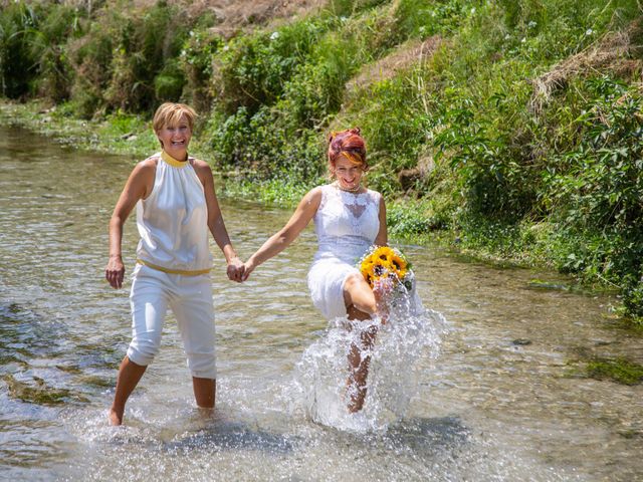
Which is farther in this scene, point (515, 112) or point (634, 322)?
point (515, 112)

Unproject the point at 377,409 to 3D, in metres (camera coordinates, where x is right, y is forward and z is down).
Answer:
(0.35, 5.60, 1.06)

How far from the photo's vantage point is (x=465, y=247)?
10.5 m

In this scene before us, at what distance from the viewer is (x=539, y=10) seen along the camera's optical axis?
41.0 feet

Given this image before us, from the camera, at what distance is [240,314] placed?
812 centimetres

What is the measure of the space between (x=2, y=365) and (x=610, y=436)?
430 centimetres

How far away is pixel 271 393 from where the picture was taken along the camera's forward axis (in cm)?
616

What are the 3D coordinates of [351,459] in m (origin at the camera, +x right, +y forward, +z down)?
(0.17, 5.04, 1.24)

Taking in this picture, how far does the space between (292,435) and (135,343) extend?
112cm

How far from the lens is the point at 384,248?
5332 mm

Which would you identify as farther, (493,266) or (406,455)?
(493,266)

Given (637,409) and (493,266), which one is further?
(493,266)

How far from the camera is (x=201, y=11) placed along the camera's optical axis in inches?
927

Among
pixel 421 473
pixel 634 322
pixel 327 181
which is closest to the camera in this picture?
pixel 421 473

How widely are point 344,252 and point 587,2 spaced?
7.74 meters

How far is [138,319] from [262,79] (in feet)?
40.3

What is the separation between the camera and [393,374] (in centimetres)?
563

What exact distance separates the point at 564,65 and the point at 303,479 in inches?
291

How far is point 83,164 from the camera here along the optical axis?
17.8 m

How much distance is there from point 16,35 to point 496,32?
22536 millimetres

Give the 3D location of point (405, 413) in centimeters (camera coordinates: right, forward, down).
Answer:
(54, 575, 112)

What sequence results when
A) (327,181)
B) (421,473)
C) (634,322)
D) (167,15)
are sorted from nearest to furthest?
(421,473)
(634,322)
(327,181)
(167,15)

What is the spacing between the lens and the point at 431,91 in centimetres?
1277
